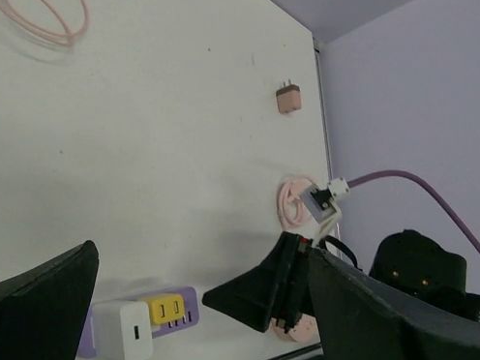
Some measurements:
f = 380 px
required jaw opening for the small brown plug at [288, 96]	4.4 cm.
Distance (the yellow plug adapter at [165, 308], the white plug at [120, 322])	5.8 cm.
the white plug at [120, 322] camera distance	34.4 cm.
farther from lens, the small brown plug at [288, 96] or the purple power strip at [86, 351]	The small brown plug.
